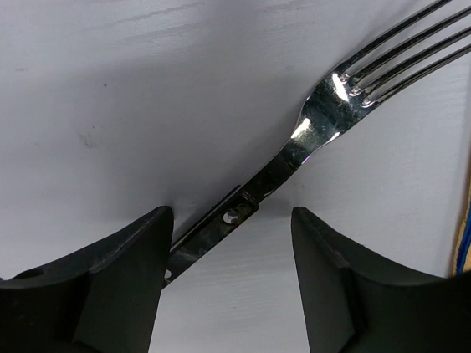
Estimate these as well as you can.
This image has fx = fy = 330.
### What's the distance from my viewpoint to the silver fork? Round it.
Approx. 12 centimeters

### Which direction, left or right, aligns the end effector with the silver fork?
Right

